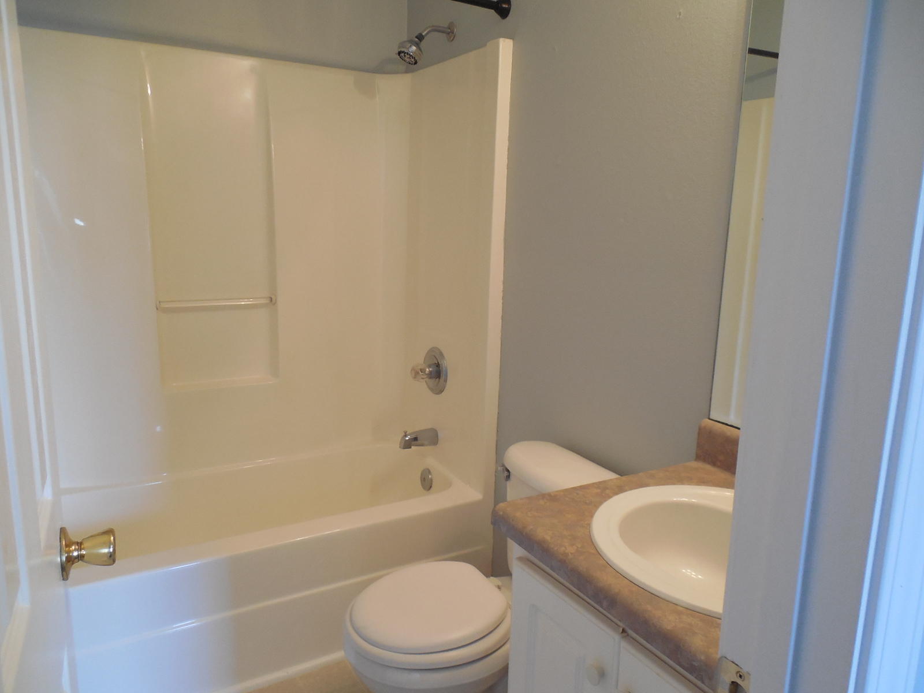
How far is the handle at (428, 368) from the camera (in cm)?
243.0
